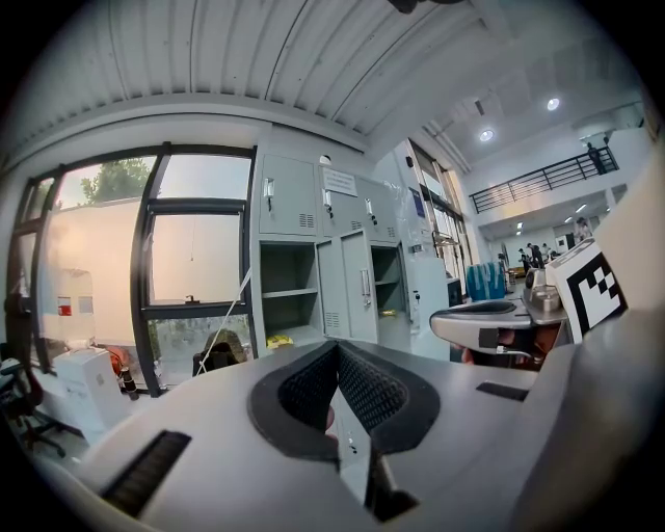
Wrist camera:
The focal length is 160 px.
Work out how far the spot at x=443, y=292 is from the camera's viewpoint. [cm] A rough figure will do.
Approx. 112 centimetres
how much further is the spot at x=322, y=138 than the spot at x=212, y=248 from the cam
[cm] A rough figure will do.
Approx. 40 centimetres
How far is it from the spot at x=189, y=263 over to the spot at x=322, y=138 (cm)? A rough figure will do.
Approx. 176 centimetres
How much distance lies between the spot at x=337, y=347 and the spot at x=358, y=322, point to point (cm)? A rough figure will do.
Approx. 49 centimetres
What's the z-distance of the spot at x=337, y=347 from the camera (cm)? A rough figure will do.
Approx. 10 centimetres
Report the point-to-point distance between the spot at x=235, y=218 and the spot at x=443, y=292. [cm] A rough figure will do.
Approx. 181 centimetres
